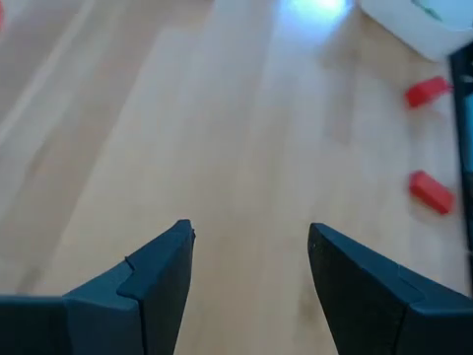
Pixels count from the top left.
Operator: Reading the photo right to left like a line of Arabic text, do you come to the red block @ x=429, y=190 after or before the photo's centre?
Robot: before
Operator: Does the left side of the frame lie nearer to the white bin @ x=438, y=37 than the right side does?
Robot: no
